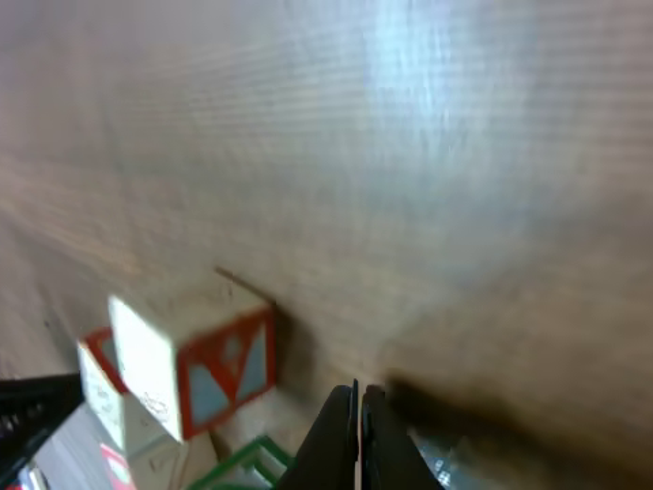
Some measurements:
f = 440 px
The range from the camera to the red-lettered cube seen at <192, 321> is 4 in.
